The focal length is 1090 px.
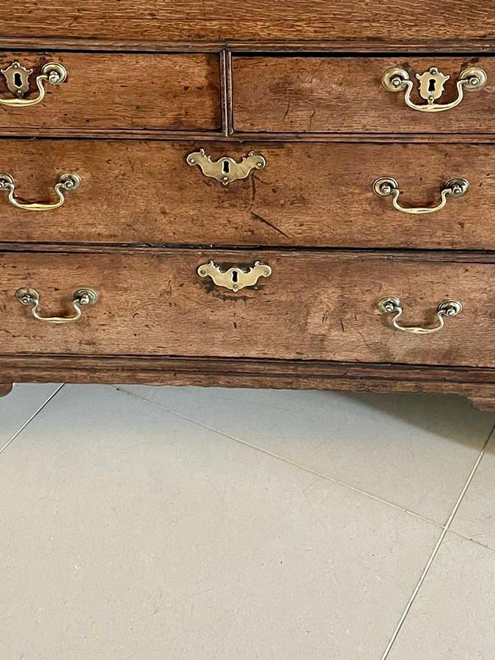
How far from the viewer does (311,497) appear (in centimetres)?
169

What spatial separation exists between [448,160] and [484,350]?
326 mm

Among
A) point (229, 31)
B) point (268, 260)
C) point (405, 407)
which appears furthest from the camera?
point (405, 407)

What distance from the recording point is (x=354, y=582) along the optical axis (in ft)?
5.18

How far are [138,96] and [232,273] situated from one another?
30cm

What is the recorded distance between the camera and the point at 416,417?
1818 millimetres

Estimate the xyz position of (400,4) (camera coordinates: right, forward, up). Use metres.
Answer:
(0.18, 1.25, 0.38)

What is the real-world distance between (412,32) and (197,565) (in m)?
0.80

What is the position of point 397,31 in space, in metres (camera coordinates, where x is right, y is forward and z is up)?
(0.18, 1.28, 0.36)

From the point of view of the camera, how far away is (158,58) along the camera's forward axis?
1.32 m

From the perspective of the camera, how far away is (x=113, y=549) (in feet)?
5.32

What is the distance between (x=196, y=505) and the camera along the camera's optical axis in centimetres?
168

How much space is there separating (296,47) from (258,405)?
0.72 meters

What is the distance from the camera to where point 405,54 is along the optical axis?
1306 mm

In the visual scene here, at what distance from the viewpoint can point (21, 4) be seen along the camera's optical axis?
1275mm

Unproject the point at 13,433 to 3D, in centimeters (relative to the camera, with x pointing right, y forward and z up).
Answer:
(-38, 180, -16)

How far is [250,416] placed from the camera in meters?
1.82

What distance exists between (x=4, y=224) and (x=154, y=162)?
241 mm

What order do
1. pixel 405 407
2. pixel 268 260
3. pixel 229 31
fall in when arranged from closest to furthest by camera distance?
pixel 229 31 → pixel 268 260 → pixel 405 407

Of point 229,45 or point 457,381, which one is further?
point 457,381

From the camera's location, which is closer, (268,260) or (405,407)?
(268,260)

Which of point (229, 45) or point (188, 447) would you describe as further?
point (188, 447)

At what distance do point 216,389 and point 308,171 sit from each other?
0.55 meters
